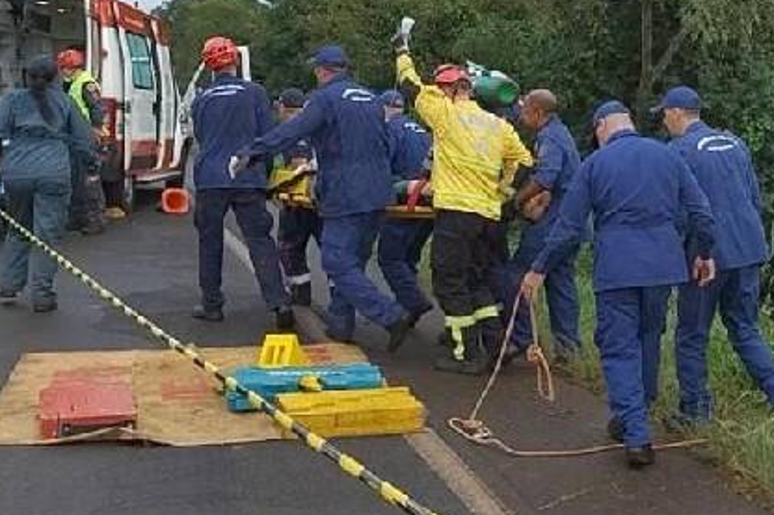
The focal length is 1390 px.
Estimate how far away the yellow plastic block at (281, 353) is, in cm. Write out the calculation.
Edge pixels: (256, 359), (306, 359)
Physical size ≈ 28.3 cm
Apparent size = 306 − 256 = 50 px
Distance = focal length × physical size / apparent size = 1390 × 28.3 / 50 = 786.7 cm
